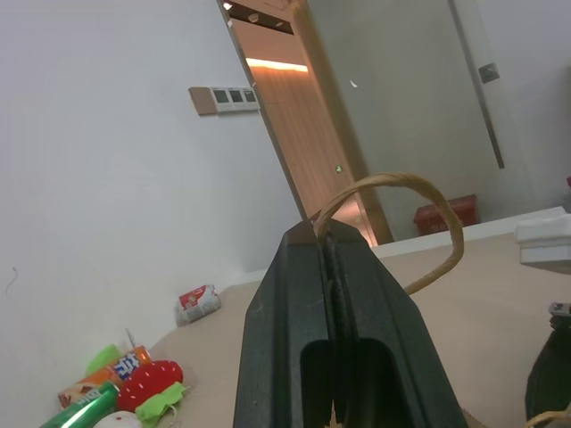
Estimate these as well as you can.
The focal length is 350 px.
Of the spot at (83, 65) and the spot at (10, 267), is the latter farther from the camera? no
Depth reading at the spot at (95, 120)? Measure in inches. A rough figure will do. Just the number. 32
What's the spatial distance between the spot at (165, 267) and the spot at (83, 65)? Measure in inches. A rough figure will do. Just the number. 20
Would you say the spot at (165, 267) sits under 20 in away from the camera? no
